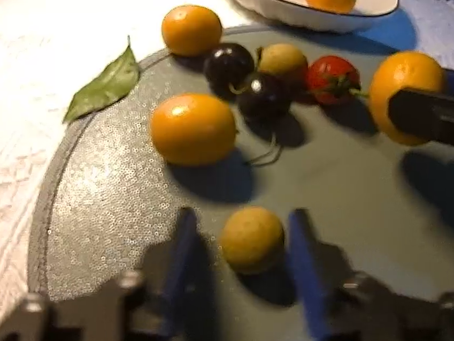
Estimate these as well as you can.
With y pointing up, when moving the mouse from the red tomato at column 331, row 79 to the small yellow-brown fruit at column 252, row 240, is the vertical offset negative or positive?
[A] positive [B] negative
B
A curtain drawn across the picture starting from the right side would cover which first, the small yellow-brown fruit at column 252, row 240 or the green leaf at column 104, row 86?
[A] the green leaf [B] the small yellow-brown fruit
B
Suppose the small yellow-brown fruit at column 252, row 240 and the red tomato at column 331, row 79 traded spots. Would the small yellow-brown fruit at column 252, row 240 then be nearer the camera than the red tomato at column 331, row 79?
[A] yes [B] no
B
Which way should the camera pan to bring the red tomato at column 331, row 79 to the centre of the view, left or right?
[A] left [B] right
B
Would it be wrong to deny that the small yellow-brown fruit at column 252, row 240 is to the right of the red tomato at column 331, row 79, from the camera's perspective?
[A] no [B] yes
A
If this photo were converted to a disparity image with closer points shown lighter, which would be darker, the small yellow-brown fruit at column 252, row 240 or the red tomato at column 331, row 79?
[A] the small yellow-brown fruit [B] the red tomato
B
